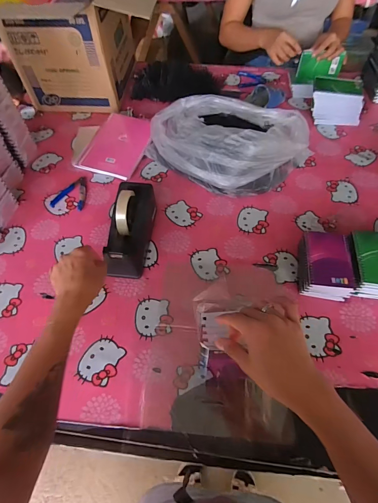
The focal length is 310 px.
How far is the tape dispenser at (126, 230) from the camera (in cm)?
67.1
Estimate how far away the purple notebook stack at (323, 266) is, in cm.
64.0
